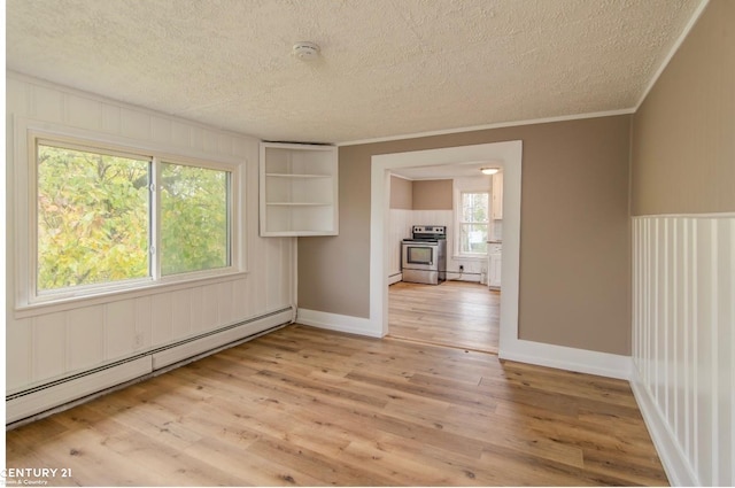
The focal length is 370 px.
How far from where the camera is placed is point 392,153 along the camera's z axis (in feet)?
13.5

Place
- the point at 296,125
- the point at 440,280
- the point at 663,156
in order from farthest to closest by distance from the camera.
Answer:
the point at 440,280
the point at 296,125
the point at 663,156

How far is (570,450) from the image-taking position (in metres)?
2.16

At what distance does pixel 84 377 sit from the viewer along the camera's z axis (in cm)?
270

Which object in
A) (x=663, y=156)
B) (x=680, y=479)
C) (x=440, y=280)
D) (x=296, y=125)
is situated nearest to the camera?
(x=680, y=479)

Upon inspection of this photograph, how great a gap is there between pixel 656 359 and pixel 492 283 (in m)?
4.98

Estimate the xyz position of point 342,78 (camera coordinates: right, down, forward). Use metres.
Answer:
(-0.16, -1.10, 2.42)

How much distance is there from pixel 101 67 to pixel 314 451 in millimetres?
2680

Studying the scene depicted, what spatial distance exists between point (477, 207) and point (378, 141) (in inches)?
180

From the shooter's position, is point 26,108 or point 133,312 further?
point 133,312

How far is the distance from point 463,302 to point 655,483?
4122 mm

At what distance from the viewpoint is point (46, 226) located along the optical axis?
256 centimetres

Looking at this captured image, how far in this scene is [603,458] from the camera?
82.1 inches

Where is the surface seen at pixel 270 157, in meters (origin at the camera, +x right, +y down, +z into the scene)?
(-1.18, -1.04, 4.42)

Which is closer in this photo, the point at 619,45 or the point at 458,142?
the point at 619,45

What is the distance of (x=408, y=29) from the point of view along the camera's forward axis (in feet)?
5.97

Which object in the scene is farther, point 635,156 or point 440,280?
point 440,280

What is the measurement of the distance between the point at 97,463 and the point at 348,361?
2.00m

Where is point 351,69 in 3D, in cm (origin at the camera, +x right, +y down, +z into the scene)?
(-10, -109, 228)

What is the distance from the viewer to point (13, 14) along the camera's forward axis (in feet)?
5.58

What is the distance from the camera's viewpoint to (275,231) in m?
4.48

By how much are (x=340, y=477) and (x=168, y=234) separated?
2575 mm

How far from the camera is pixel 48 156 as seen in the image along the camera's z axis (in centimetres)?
256
